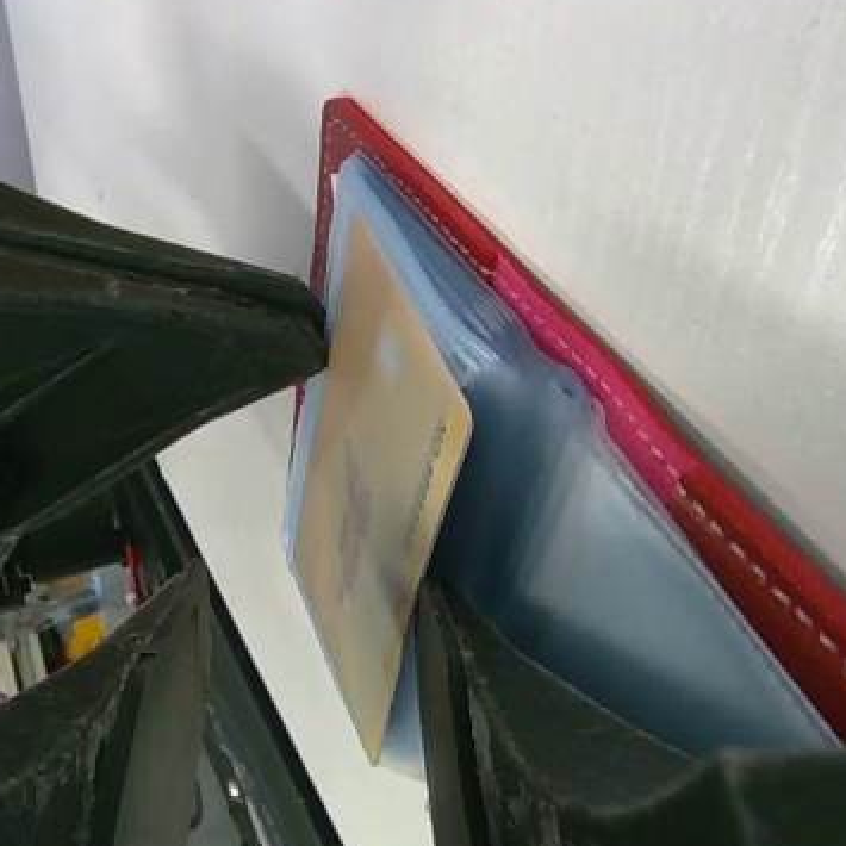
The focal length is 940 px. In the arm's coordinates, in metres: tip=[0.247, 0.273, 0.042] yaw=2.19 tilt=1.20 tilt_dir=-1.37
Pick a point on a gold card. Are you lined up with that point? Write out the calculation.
Gold card: at (394, 420)
Spot straight below the gripper: (391, 570)
Gap right in the picture ≈ -0.002 m
Gap up in the picture ≈ 0.026 m
Picture right, in the arm's axes = (cos(yaw), sin(yaw)) = (cos(2.19), sin(2.19)) = (-0.580, 0.814)
Picture up, in the arm's axes = (-sin(yaw), cos(yaw)) = (-0.814, -0.580)
Move = gap right · picture right + gap up · picture up = -0.002 · (-0.580, 0.814) + 0.026 · (-0.814, -0.580) = (-0.020, -0.017) m
Target = tip + move = (0.247, 0.273) + (-0.020, -0.017) = (0.227, 0.256) m
Distance to move = √((-0.020)² + (-0.017)²) = 0.026 m
Lined up (within 0.02 m)? 0.026 ≥ 0.02, so no
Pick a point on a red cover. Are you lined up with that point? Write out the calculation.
Red cover: at (844, 658)
Spot straight below the gripper: (391, 570)
Gap right in the picture ≈ 0.070 m
Gap up in the picture ≈ 0.030 m (measured in the arm's xy plane; from this camera angle, the point appears below the landing spot)
Picture right, in the arm's axes = (cos(yaw), sin(yaw)) = (cos(2.19), sin(2.19)) = (-0.580, 0.814)
Picture up, in the arm's axes = (-sin(yaw), cos(yaw)) = (-0.814, -0.580)
Move = gap right · picture right + gap up · picture up = 0.070 · (-0.580, 0.814) + 0.030 · (-0.814, -0.580) = (-0.065, 0.040) m
Target = tip + move = (0.247, 0.273) + (-0.065, 0.040) = (0.182, 0.313) m
Distance to move = √((-0.065)² + 0.040²) = 0.076 m
Lined up (within 0.02 m)? 0.076 ≥ 0.02, so no
